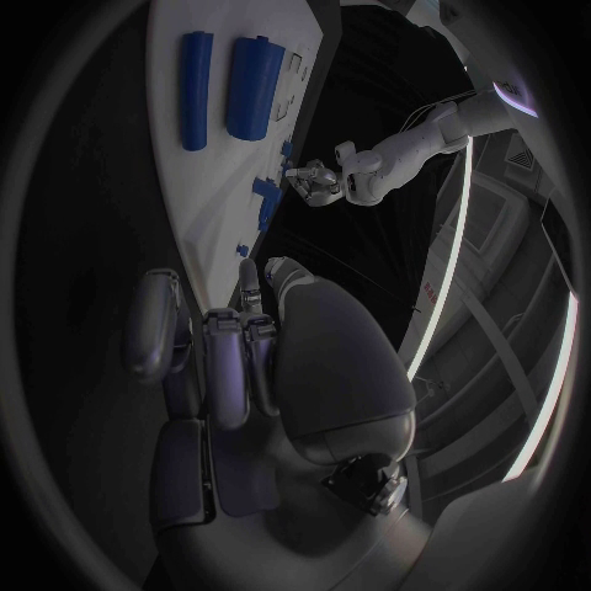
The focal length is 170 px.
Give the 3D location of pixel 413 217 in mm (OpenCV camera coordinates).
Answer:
(827, -419, 895)

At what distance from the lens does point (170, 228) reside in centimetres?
9.8

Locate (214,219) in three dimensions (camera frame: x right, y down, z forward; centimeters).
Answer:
(-6.0, -4.8, 12.0)

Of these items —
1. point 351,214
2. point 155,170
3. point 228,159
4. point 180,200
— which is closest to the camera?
point 155,170

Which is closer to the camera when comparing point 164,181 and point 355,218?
point 164,181

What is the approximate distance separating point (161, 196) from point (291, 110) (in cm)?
25.1

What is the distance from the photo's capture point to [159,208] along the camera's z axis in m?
0.080

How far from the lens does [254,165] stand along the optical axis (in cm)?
15.8

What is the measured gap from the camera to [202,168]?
3.86 inches

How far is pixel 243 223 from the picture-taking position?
200 millimetres

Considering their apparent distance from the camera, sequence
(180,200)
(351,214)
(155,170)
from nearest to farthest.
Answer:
(155,170)
(180,200)
(351,214)

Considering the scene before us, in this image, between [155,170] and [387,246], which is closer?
[155,170]

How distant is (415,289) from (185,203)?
1.404m

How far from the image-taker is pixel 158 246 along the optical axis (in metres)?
0.091

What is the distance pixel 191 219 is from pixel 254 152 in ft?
0.373

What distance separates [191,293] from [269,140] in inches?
7.53

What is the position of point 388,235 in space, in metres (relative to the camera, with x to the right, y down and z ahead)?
(0.592, -0.286, 0.879)

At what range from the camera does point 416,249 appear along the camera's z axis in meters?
0.970

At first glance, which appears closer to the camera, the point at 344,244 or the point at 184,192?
the point at 184,192

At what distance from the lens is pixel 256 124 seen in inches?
3.61

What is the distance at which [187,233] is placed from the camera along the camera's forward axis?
0.108 metres

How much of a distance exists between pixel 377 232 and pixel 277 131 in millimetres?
839

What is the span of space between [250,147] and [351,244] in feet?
2.601
